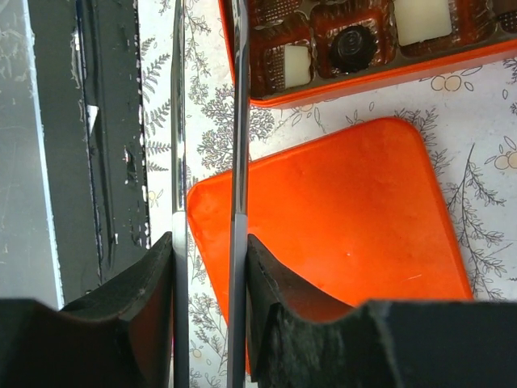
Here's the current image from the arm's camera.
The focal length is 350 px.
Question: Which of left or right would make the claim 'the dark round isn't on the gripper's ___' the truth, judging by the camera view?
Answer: left

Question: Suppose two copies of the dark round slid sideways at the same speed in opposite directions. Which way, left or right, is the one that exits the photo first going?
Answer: right

